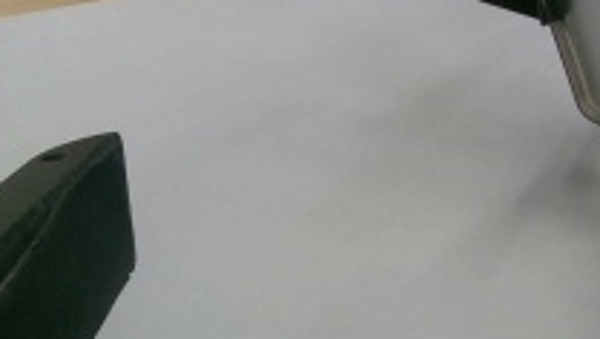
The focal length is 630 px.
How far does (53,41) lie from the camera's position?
429 mm

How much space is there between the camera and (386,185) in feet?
1.053

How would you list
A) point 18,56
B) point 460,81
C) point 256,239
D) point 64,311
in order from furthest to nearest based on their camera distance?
point 460,81, point 18,56, point 256,239, point 64,311

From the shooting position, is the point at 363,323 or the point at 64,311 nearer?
the point at 64,311

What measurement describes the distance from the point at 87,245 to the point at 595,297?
0.791ft

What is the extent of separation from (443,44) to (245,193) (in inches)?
10.94

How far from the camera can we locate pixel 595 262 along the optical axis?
28.3 centimetres

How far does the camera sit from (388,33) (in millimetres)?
521

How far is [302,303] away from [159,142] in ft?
0.440

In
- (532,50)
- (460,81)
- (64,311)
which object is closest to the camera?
(64,311)

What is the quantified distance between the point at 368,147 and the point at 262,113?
0.224 feet

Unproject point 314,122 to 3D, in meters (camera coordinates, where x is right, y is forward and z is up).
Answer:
(0.009, 0.371, 0.029)

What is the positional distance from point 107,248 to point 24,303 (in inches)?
0.81

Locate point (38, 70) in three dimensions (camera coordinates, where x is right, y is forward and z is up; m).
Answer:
(-0.160, 0.390, 0.062)

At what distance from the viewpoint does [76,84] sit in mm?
378

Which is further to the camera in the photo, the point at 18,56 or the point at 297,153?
the point at 18,56

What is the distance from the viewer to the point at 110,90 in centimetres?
37.6

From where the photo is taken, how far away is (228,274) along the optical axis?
25.4cm

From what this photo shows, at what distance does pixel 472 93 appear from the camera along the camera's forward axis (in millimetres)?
431

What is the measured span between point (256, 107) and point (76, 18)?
0.594 ft

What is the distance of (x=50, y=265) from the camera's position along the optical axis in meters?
0.075

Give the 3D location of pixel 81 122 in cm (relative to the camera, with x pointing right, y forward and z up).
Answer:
(-11.7, 34.3, 2.6)

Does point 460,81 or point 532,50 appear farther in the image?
point 532,50
